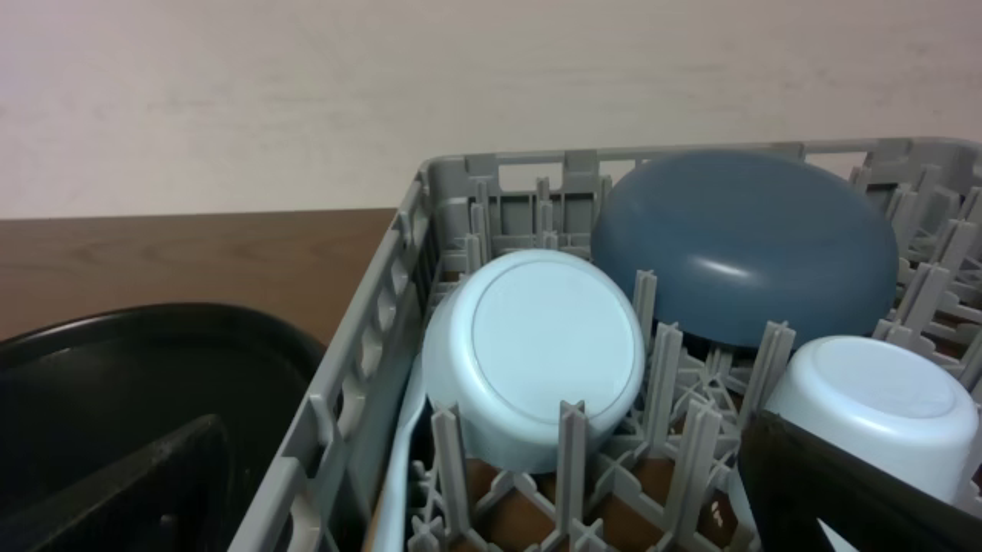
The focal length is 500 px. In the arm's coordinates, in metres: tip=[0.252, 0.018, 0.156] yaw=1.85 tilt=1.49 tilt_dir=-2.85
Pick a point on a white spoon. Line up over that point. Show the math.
White spoon: pixel (402, 459)
Going straight down, the gripper lands: below the image
Error right in the image ~ -0.056 m
Error up in the image ~ 0.116 m
Image right, in the arm's axes = (cos(yaw), sin(yaw)) = (cos(1.85), sin(1.85)) = (-0.276, 0.961)
Image up, in the arm's axes = (-sin(yaw), cos(yaw)) = (-0.961, -0.276)
Move = error right * image right + error up * image up = -0.056 * (-0.276, 0.961) + 0.116 * (-0.961, -0.276) = (-0.096, -0.086) m
Target = tip + move = (0.252, 0.018) + (-0.096, -0.086) = (0.156, -0.068) m
Length of the move = sqrt((-0.096)**2 + (-0.086)**2) = 0.129 m
Already lined up (within 0.02 m)? 0.129 >= 0.02, so no
